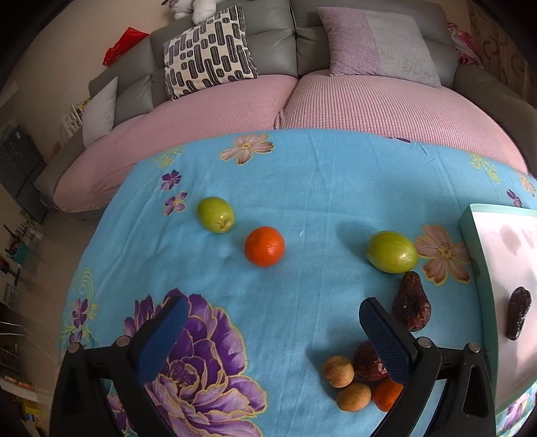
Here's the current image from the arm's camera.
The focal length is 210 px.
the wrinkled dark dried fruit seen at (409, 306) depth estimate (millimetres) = 127
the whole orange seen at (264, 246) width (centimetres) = 3.8
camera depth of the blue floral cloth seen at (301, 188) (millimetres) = 243
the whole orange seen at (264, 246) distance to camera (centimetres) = 18.5
